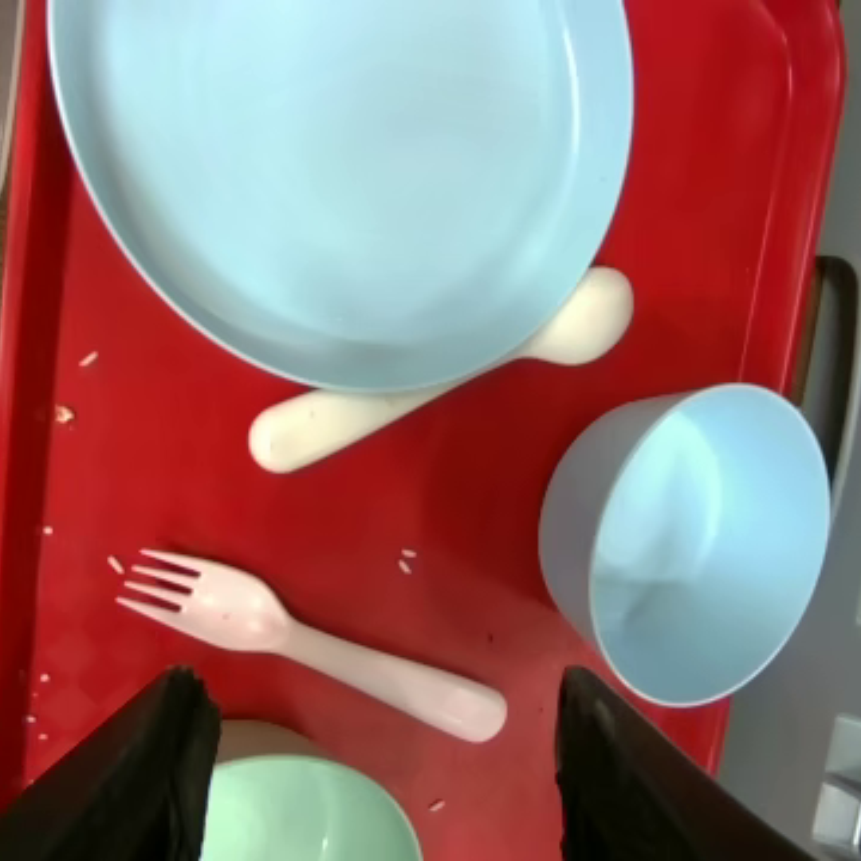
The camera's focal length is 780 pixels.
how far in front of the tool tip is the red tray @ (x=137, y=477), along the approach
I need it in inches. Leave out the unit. 5.3
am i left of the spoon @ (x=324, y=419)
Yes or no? No
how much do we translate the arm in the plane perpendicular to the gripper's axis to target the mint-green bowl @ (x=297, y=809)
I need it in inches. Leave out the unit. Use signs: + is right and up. (-1.1, -6.1)
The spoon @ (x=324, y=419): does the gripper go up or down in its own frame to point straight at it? down
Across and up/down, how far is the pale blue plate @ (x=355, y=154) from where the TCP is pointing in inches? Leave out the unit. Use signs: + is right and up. (-0.4, +1.7)
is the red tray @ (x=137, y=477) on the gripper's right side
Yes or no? No
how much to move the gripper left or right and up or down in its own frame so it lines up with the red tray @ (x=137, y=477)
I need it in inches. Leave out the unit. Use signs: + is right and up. (-2.9, -1.7)
